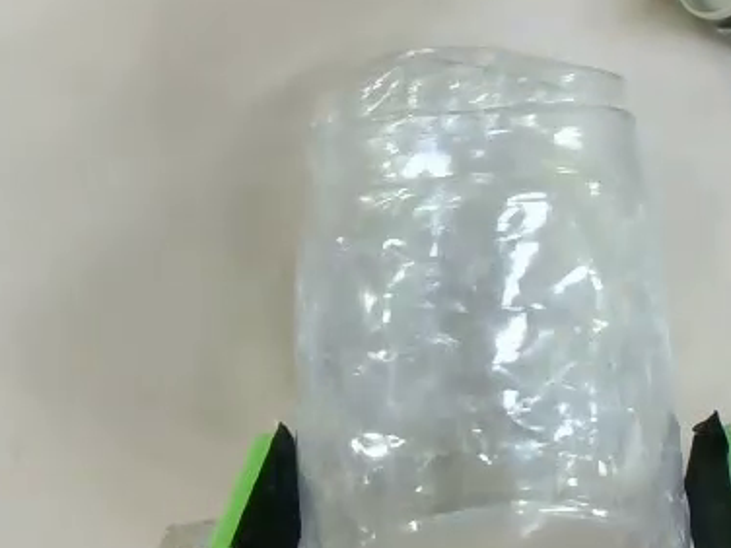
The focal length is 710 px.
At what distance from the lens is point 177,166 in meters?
0.150

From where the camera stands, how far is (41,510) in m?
0.173

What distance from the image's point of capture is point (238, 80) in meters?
0.146

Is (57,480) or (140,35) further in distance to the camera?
(57,480)

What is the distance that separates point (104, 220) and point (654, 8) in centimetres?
13.5

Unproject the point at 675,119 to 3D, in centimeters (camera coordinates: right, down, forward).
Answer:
(7.3, -3.7, 15.3)

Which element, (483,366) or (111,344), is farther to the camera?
(111,344)

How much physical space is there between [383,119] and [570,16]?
4.9 centimetres

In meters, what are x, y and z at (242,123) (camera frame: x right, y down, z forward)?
(-0.027, -0.032, 0.149)

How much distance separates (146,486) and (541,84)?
13.7cm

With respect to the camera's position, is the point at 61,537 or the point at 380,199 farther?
the point at 61,537

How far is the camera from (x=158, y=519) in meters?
0.175

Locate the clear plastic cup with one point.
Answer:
(487,346)

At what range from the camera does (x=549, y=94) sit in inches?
5.57

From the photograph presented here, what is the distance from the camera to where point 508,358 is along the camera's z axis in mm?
136

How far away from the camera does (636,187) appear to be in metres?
0.147

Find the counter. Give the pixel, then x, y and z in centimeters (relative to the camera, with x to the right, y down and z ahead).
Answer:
(57, 173), at (-7.0, -2.2, 14.9)

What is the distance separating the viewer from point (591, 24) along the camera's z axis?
0.478 feet

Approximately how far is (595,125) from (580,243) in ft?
0.086
